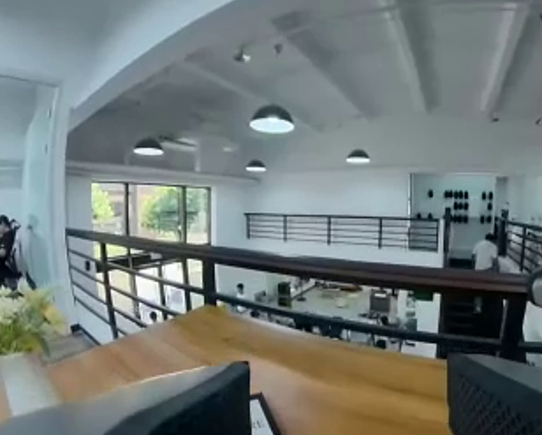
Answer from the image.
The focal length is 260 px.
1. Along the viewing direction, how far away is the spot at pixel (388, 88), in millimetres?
4811 mm
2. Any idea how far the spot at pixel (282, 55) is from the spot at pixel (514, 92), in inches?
175.0 in
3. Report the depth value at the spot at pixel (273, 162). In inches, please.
320.3 in
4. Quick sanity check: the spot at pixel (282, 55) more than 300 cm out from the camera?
yep
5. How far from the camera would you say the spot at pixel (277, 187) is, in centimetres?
840.0 cm
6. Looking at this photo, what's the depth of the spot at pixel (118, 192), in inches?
235.9 in
